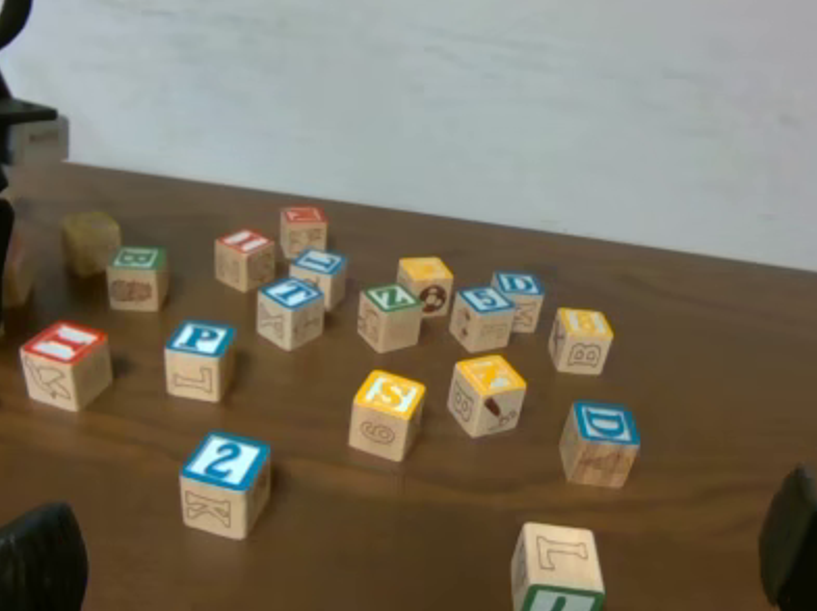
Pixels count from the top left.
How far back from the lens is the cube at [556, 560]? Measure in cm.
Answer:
26.7
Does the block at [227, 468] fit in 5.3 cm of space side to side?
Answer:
yes
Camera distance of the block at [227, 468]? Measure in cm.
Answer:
28.3
